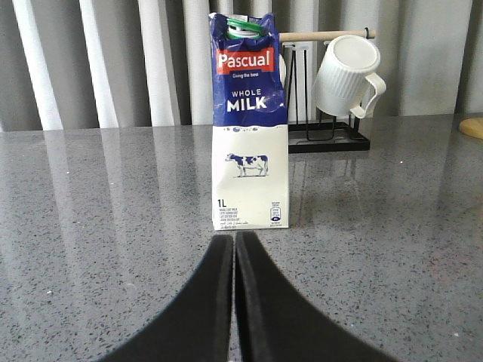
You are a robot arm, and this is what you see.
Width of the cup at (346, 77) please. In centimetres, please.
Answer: 9.6 centimetres
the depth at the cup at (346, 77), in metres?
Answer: 0.513 metres
